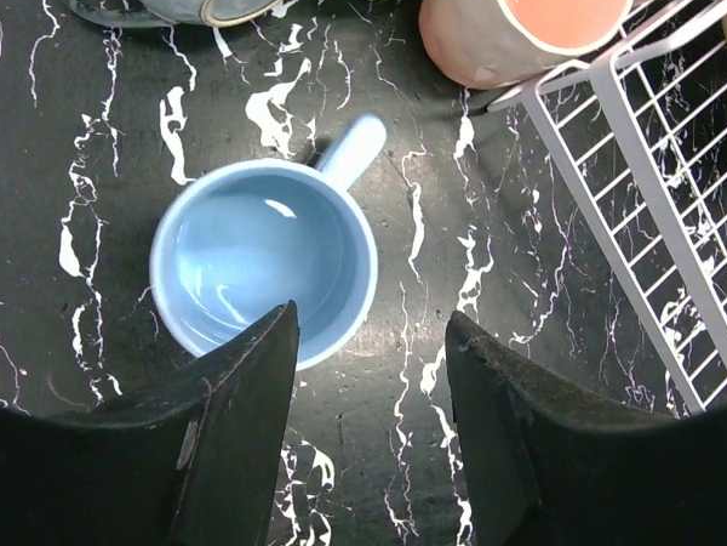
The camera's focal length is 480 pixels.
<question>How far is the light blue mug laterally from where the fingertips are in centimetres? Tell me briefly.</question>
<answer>About 5.2 cm left.</answer>
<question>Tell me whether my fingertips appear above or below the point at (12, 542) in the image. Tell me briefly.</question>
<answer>In the image, the fingertips are above the point at (12, 542).</answer>
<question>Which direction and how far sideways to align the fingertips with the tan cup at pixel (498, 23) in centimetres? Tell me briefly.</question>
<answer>Looks like 5.9 cm right.</answer>
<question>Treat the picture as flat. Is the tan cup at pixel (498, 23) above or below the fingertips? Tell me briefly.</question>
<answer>The tan cup at pixel (498, 23) appears above the fingertips in the picture.</answer>
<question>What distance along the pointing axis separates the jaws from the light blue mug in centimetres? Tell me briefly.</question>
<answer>I'd say 7.4 cm.</answer>
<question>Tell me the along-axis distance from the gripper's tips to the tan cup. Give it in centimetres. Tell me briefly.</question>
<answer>Approx. 14.8 cm.</answer>
